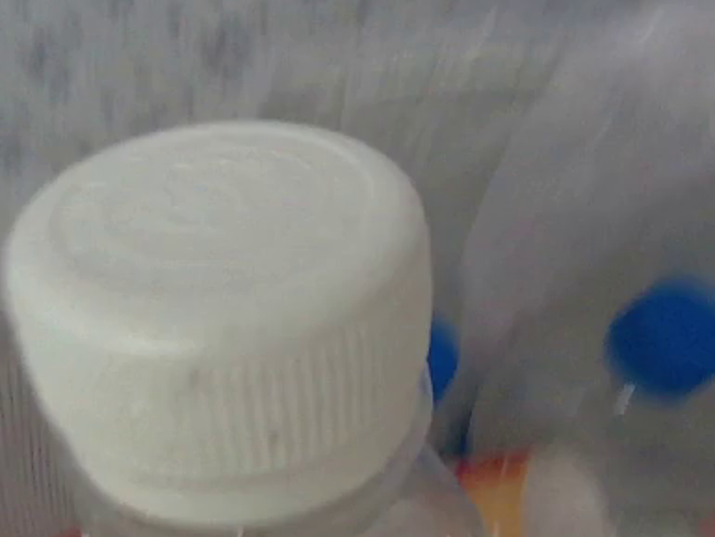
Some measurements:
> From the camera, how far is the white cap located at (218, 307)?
Seen from the camera, the white cap located at (218, 307) lies at a depth of 6.3 cm.
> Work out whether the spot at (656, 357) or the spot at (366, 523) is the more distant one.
As for the spot at (656, 357) and the spot at (366, 523), the farther away is the spot at (656, 357).
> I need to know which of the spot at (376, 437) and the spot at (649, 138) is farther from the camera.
Checking the spot at (376, 437) against the spot at (649, 138), the farther from the camera turns out to be the spot at (649, 138).
